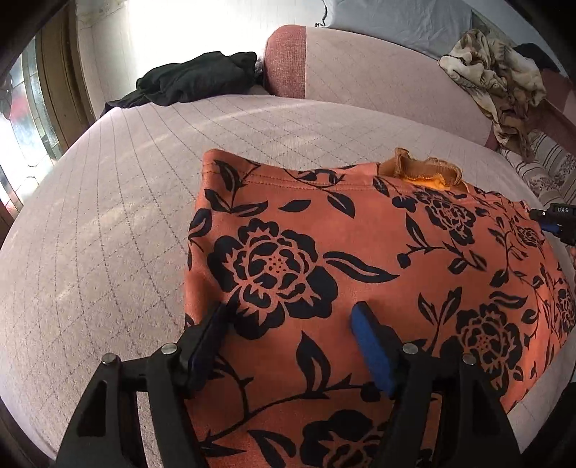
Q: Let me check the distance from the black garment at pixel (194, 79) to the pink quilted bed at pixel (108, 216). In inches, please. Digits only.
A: 13.7
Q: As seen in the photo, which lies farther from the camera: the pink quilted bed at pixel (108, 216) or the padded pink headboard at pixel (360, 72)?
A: padded pink headboard
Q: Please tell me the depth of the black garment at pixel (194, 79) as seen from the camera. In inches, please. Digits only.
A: 12.7
